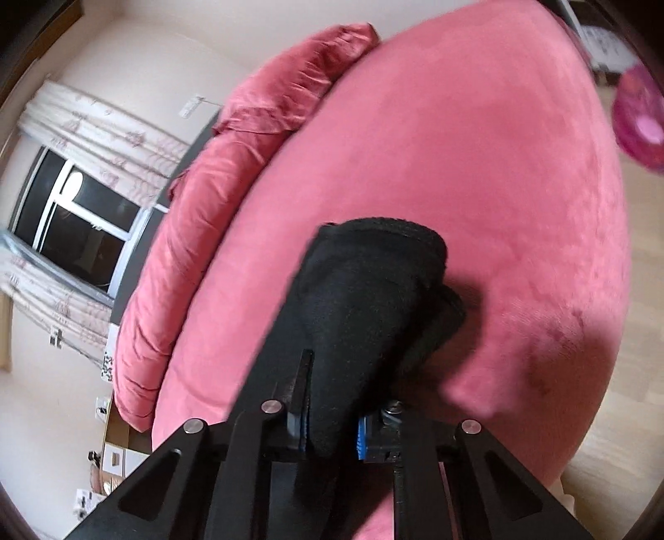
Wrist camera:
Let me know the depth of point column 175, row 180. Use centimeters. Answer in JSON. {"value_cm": 145.4}
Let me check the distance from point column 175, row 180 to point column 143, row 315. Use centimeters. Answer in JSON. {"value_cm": 129.9}
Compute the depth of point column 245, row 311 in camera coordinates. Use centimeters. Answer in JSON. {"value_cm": 34.4}
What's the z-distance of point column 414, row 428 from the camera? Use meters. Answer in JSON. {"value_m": 0.065}
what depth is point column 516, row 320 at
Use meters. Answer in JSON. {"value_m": 0.106}
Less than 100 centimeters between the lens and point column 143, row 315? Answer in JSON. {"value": true}
